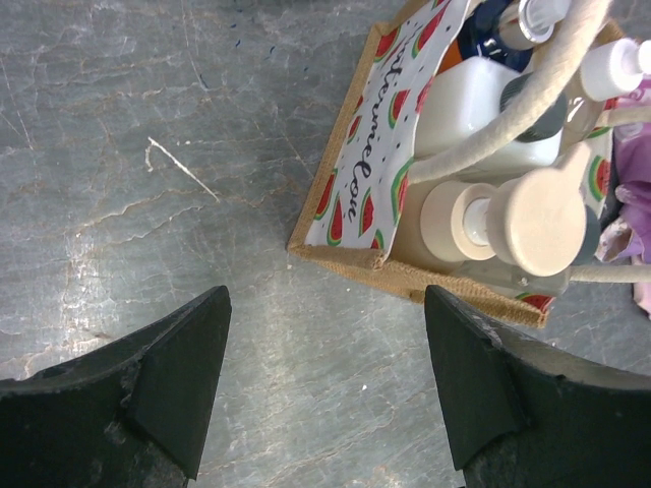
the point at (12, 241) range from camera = 0.268 m
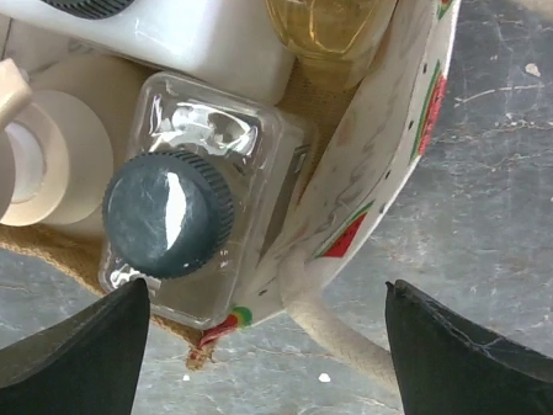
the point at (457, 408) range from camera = 0.091 m
